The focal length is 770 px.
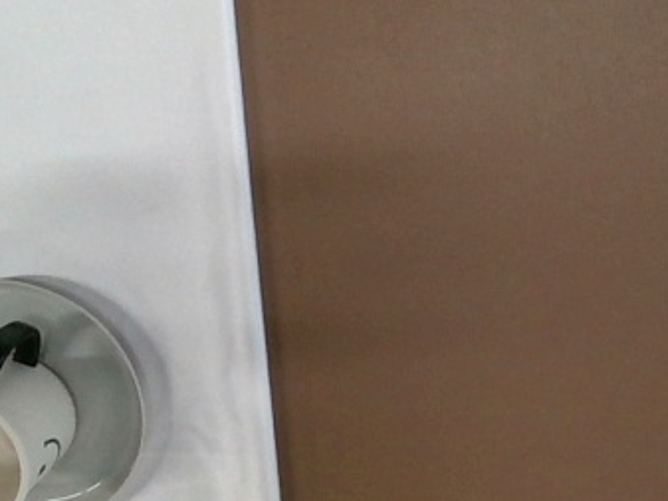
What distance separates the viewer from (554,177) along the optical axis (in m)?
0.497

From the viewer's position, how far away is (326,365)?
536mm

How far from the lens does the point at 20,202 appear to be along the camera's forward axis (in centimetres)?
53.9

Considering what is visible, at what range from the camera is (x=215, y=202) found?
1.719 feet

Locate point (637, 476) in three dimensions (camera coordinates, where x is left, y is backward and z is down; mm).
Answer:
(-218, -524, 162)

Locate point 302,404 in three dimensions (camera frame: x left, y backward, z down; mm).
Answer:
(22, -543, 110)

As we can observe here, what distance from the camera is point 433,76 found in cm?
49.5

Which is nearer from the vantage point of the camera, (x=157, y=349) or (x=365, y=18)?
(x=365, y=18)

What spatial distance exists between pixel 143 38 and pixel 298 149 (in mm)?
119

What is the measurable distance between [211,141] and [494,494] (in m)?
0.317

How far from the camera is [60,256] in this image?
1.781ft

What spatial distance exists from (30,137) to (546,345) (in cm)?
37.2

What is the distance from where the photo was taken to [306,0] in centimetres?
49.6

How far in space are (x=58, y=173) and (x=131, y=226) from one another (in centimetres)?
5.9

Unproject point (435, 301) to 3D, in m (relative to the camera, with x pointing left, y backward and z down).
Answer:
(-0.069, -0.519, 0.035)

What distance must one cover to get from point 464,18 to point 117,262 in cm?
28.0

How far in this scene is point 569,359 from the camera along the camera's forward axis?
0.516m

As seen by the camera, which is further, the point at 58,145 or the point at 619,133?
the point at 58,145

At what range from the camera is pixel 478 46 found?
489 millimetres

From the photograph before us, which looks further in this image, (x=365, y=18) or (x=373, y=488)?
(x=373, y=488)

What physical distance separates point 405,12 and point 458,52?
4.1 centimetres
